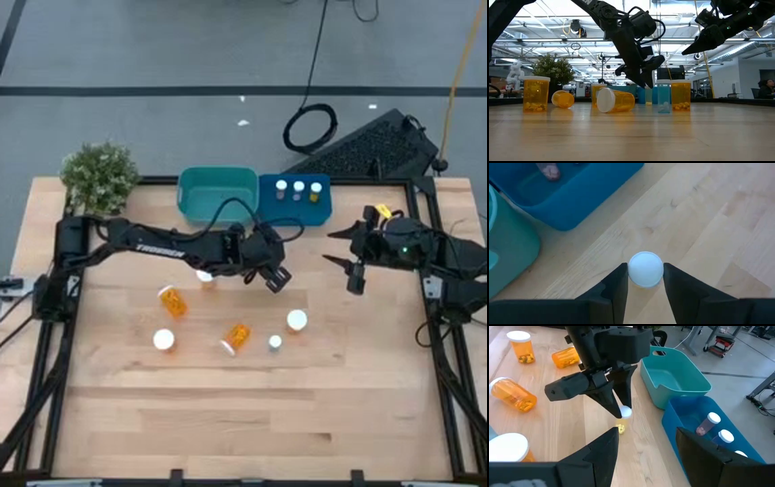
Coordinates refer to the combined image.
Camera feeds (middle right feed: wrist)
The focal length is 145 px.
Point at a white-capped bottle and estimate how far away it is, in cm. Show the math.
Location: (645, 269)
Edges: (645, 251), (645, 288)
Size in pixels = 288 - 251 = 37 px
Real size ≈ 2.6 cm
Distance from the camera = focal length × real size / size in pixels = 145 × 2.6 / 37 = 10.2 cm
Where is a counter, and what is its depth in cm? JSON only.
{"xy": [712, 230], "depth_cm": 18.4}
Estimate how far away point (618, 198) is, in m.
0.201
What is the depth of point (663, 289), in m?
0.160
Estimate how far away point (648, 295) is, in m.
0.158
